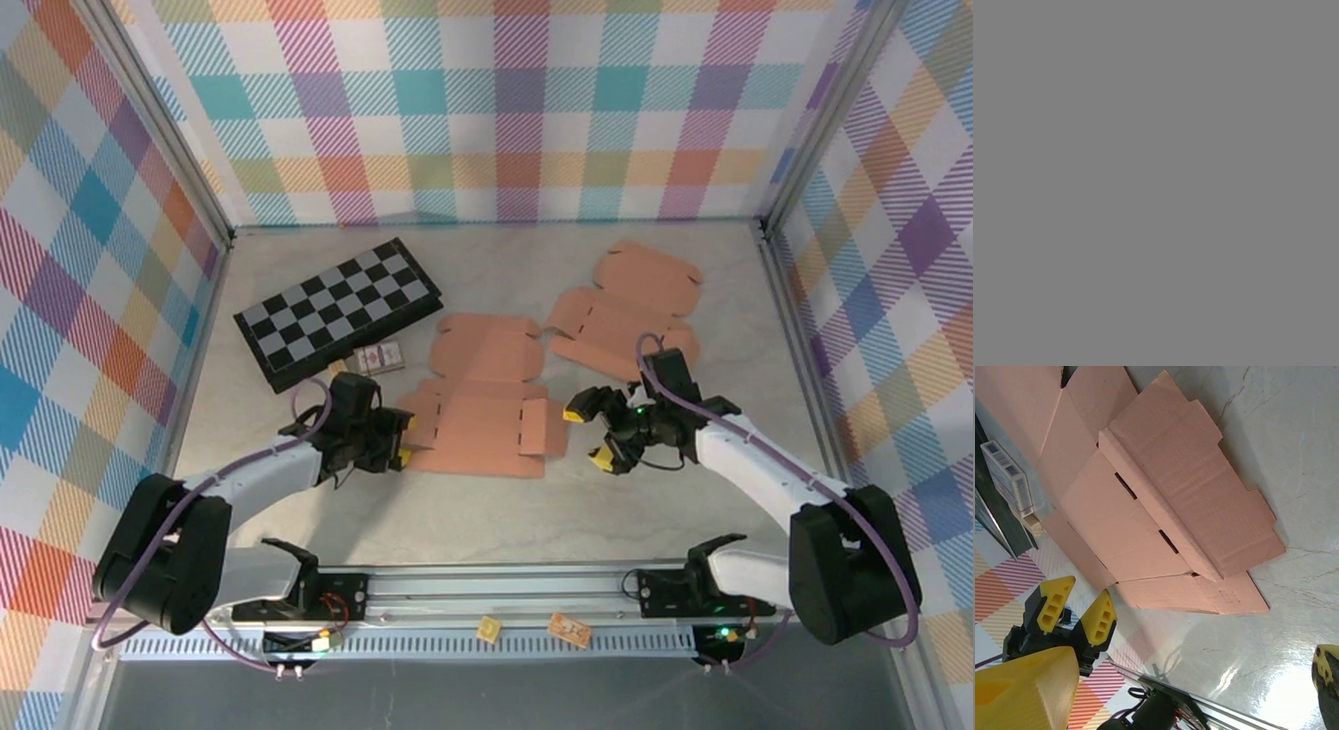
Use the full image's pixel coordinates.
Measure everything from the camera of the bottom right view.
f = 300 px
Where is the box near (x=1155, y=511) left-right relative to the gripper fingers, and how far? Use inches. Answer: Left: 0.8 in.
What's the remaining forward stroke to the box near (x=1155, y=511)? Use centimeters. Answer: Roughly 8.8 cm.
